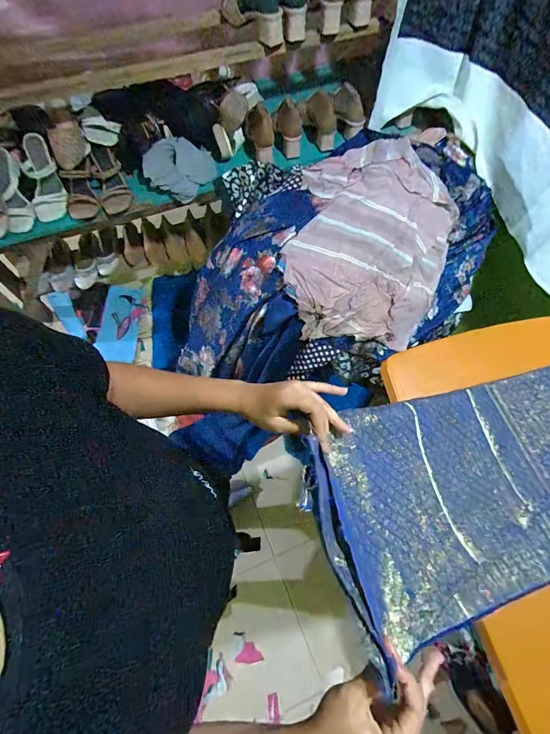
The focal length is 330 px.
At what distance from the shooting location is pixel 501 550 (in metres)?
0.477

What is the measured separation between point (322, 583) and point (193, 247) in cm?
143.4

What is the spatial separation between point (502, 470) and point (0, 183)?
56.06 inches

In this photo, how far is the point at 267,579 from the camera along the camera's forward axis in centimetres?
118.9

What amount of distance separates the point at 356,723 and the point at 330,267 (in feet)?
2.451

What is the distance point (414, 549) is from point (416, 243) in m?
0.681

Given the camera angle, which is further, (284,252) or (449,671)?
(449,671)

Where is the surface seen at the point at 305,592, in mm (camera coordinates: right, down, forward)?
(106, 776, 1149)

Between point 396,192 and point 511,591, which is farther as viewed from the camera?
point 396,192

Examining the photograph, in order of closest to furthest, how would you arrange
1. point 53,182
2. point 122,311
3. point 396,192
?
point 396,192 → point 53,182 → point 122,311

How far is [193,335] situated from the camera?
108.9 cm

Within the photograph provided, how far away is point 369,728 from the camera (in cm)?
28.4

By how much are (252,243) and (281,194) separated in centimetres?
16.0

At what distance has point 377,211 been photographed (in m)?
0.821

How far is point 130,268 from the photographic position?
1.444 meters

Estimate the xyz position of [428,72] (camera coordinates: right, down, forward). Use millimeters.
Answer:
(463, -890, 1010)

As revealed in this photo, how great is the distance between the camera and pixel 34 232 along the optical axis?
0.975m

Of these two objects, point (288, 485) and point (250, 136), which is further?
point (288, 485)

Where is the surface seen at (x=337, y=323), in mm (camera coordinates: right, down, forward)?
(154, -108, 824)

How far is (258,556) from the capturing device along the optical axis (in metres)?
1.222

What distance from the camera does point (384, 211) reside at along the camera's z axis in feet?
2.685

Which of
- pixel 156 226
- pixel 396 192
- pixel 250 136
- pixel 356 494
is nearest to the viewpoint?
pixel 356 494

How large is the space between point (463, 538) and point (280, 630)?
935mm
